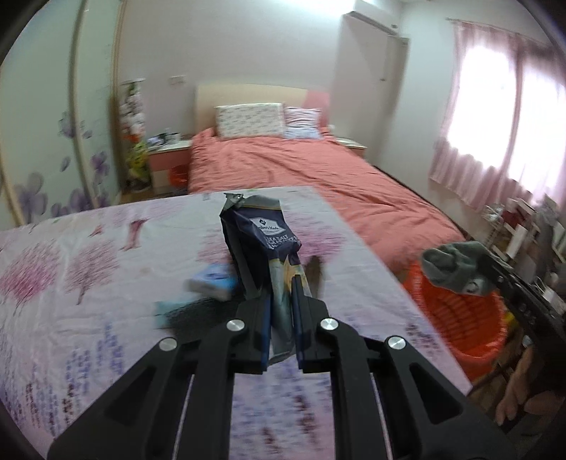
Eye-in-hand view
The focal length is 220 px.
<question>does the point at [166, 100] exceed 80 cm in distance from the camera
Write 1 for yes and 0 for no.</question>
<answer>1</answer>
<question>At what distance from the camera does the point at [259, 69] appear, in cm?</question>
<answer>180.2 cm.</answer>
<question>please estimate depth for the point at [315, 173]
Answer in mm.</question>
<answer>1379 mm.</answer>
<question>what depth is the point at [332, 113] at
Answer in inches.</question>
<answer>93.6 in.</answer>
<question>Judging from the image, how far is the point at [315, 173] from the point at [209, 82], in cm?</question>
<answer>148.1 cm.</answer>
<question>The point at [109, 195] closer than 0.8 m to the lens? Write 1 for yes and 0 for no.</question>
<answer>0</answer>
